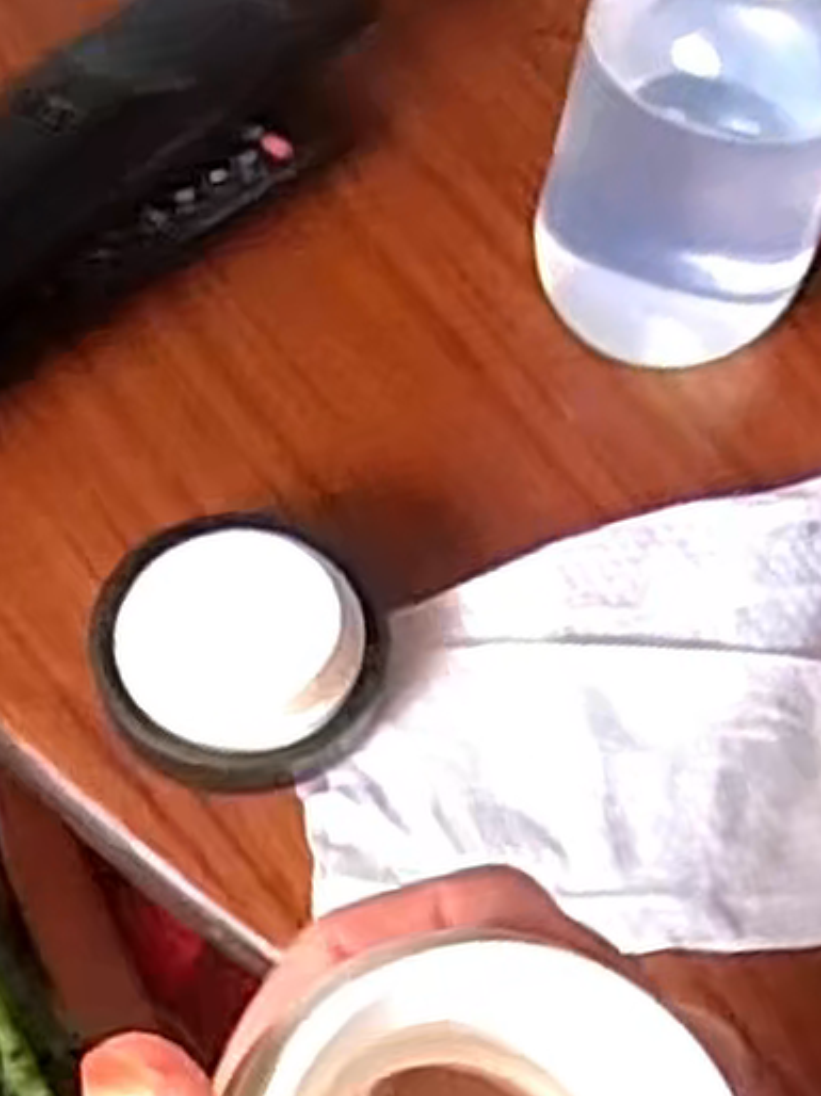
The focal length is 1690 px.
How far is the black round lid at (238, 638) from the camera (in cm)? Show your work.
Endpoints: (89, 653), (388, 653)
True span ≈ 6.6 cm
Span in the image = 388 - 89 = 299 px
Depth = focal length * true span / span in the image = 1690 * 6.6 / 299 = 37.3 cm
